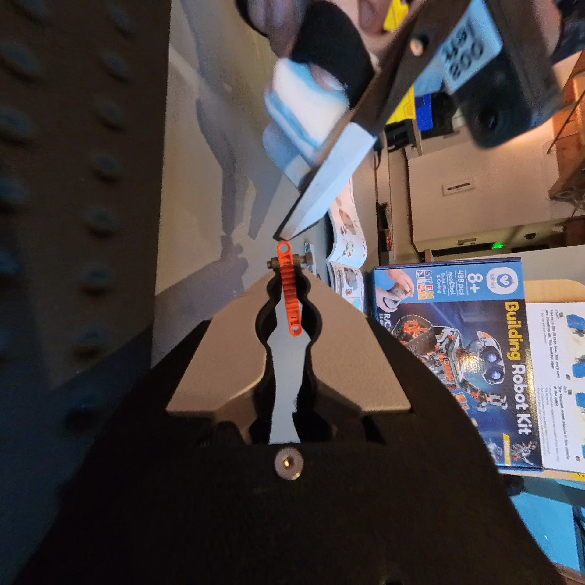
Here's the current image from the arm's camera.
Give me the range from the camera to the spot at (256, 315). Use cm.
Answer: Maybe 9.7 centimeters.
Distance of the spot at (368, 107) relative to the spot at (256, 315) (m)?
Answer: I'd say 0.108 meters.
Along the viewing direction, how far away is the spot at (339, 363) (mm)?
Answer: 77 millimeters or so.
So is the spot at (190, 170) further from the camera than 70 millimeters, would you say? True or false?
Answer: True.
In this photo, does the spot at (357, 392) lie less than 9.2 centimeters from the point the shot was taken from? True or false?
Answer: True.
